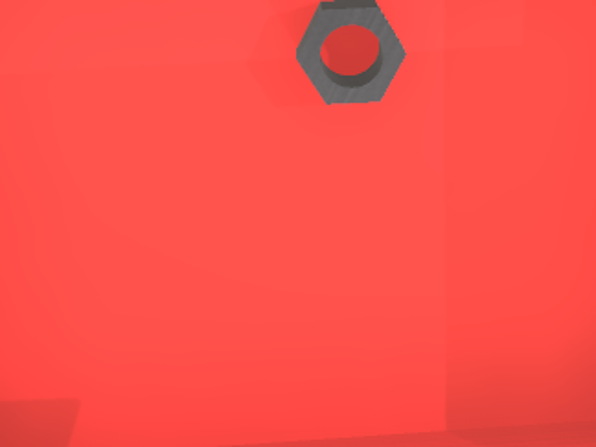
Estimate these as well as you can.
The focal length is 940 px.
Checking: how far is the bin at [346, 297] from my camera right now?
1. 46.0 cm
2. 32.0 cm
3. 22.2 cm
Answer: 3.
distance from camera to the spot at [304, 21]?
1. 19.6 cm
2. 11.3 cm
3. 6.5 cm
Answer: 1.
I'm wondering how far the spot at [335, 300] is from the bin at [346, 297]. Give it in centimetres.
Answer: 0.3 cm
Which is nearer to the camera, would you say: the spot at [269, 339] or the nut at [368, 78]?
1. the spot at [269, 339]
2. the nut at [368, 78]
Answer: 2.
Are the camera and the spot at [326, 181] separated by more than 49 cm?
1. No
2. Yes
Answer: 1.
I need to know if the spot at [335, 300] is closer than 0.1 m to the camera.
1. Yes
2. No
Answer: 2.
